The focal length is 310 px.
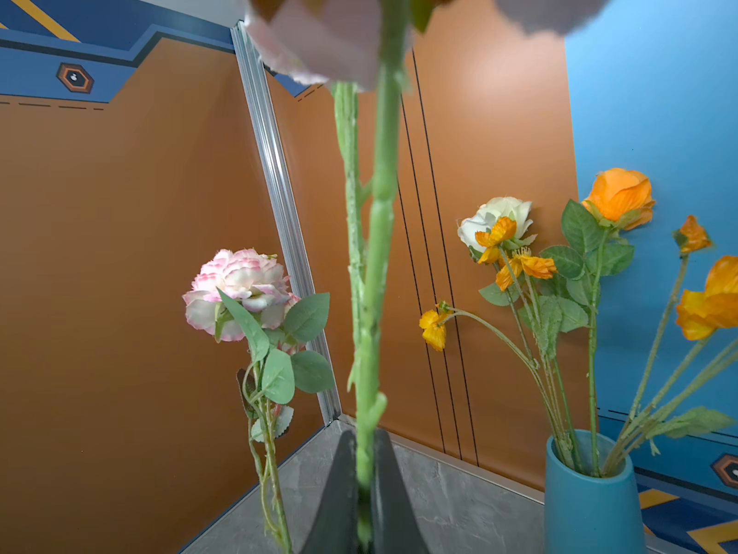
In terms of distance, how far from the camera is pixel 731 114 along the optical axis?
31.2cm

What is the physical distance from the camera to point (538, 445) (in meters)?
0.539

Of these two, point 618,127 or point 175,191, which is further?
point 175,191

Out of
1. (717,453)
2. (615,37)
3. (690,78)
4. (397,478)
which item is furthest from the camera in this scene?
(717,453)

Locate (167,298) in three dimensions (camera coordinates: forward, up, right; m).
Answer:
(0.608, -0.038, -0.397)

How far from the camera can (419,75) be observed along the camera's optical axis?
501 mm

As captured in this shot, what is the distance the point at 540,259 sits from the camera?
34.8 centimetres

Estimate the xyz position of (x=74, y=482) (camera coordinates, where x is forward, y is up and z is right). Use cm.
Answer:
(50.9, -31.3, -48.0)

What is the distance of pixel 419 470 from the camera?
2.046ft

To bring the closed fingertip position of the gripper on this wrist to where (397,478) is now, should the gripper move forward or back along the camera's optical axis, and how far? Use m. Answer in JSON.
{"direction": "back", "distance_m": 0.022}

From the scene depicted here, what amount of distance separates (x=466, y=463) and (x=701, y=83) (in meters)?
0.631

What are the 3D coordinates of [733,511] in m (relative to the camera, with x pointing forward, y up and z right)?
(0.399, -0.270, 0.450)

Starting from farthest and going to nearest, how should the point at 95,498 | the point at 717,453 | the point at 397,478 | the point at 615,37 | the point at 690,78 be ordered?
1. the point at 95,498
2. the point at 717,453
3. the point at 615,37
4. the point at 690,78
5. the point at 397,478

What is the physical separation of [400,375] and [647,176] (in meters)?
0.531

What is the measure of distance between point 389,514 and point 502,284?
356 millimetres

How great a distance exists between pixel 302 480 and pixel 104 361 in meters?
0.430

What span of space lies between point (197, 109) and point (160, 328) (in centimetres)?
43.2

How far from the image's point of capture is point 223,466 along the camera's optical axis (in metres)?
0.685

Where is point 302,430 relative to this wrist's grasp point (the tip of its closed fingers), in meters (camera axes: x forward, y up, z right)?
(0.738, -0.333, -0.176)

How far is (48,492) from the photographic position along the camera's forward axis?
0.486 metres

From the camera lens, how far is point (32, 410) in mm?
472

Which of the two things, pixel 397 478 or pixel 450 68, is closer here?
pixel 397 478

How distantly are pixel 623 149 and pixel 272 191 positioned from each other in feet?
2.221

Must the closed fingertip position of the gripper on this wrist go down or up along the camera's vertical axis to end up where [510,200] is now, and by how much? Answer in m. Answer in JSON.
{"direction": "up", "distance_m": 0.147}

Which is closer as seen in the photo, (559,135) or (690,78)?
(690,78)

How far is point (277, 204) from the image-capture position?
77.5cm

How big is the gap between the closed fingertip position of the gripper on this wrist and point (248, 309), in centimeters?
15.8
